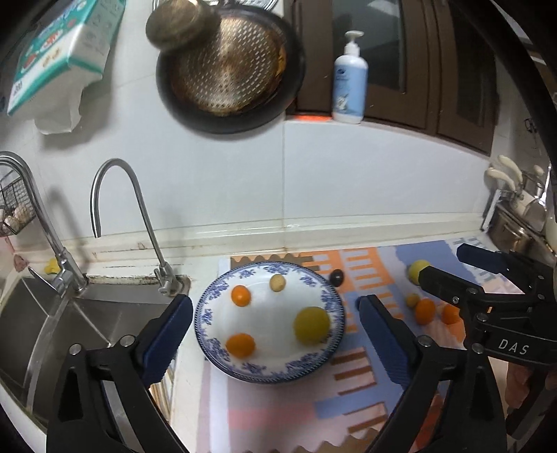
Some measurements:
Query: So how far away from us is the small tan fruit at (x=277, y=282) in this picture?
Result: 331 mm
Query: So how far away from us is the spot at pixel (x=205, y=240) in this picture?
Result: 402 mm
Query: So how far away from us is the spot at pixel (x=240, y=345) in this picture?
Result: 235 mm
Query: So how far away from us is the soap bottle at (x=350, y=80) in this picture?
Result: 276 mm
Query: So how far away from us is the patterned mat at (x=348, y=383) in this picture?
Result: 207 mm
Query: So how far away from us is the blue-patterned white plate at (x=214, y=296) in this picture?
Result: 318 mm
Query: which one is more distant the large yellow fruit at (x=312, y=325) or the spot at pixel (x=295, y=209)
Result: The spot at pixel (x=295, y=209)
